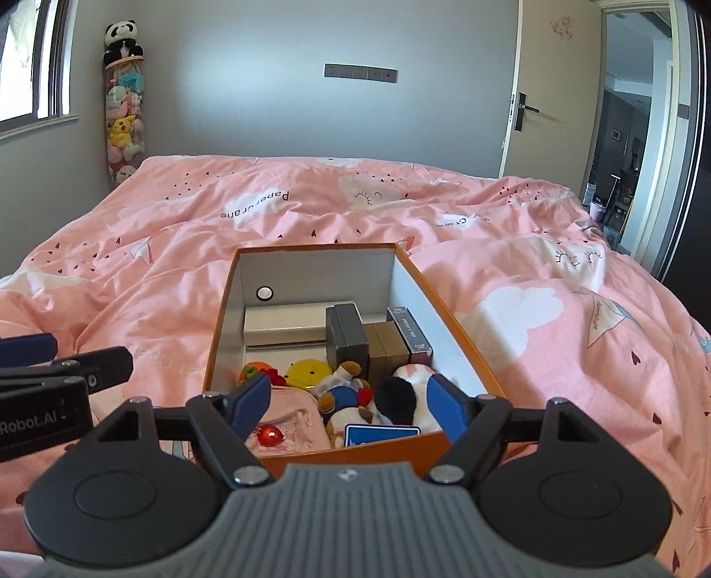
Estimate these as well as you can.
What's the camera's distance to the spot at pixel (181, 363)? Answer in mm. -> 365 mm
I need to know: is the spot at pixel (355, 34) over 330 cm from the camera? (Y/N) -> N
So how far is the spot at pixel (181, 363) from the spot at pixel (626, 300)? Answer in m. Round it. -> 0.68 m
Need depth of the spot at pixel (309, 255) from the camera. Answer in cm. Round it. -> 43 cm
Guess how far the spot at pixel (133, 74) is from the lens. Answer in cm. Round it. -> 138 cm
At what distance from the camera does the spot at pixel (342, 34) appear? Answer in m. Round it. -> 1.53 m
